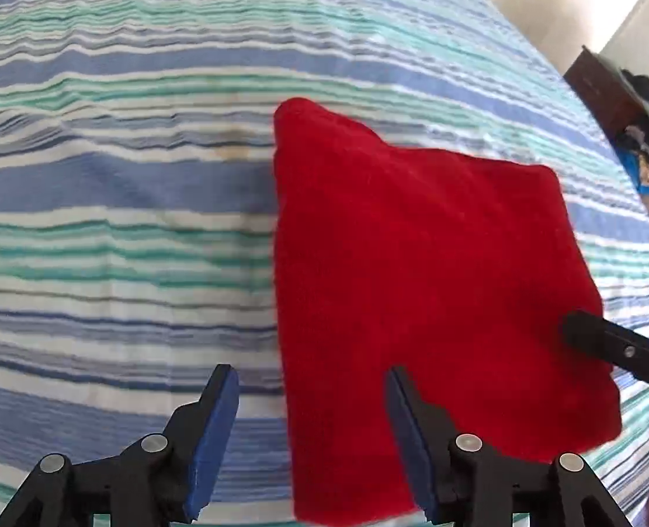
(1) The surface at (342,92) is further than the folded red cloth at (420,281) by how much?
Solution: 13.7 centimeters
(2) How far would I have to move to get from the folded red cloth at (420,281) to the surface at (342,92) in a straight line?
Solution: 24.1 centimeters
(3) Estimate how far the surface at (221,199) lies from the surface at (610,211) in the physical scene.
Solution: 57.0 centimeters
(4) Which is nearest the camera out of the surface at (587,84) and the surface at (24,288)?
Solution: the surface at (24,288)
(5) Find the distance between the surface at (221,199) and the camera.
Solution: 25.8 centimeters
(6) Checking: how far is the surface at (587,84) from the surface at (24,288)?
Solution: 206.2 centimeters
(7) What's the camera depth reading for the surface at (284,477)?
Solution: 17.9 centimeters
